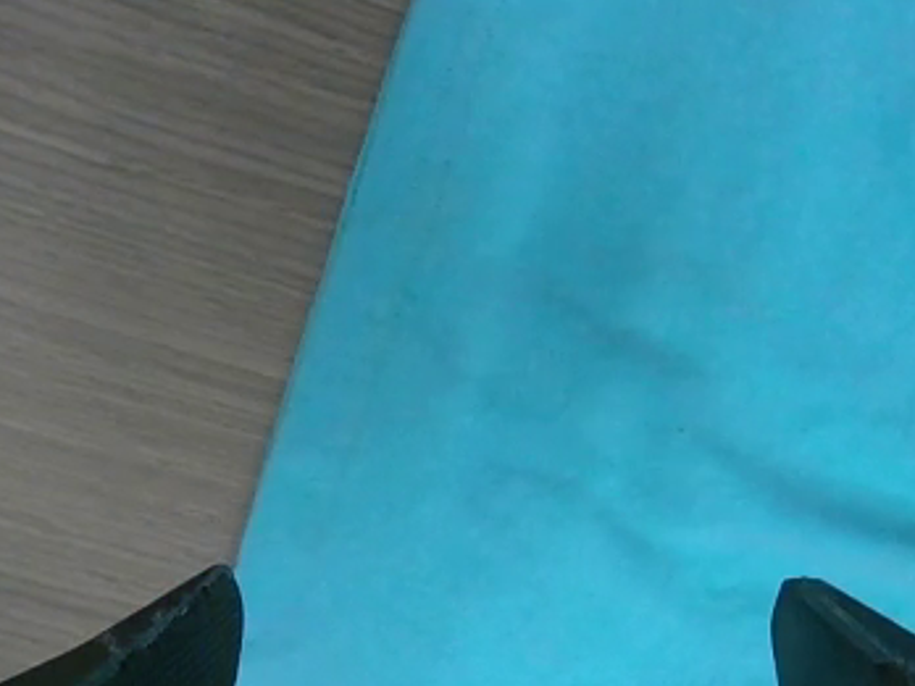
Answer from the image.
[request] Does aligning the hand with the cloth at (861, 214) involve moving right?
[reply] yep
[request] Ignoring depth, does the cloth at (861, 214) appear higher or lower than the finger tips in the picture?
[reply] higher
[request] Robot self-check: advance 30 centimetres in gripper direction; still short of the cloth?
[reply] nope
